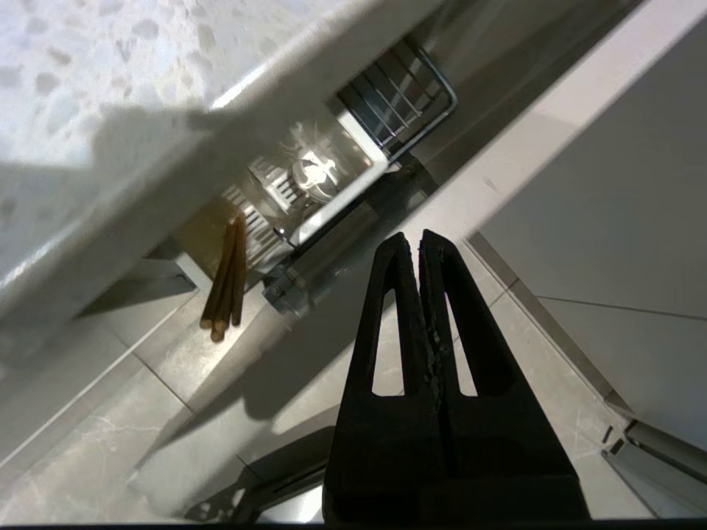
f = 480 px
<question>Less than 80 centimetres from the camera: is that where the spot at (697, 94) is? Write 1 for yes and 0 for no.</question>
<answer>1</answer>
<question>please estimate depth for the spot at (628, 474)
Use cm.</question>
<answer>roughly 89.9 centimetres</answer>
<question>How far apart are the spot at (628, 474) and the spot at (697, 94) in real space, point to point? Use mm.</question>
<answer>roughly 842 millimetres</answer>
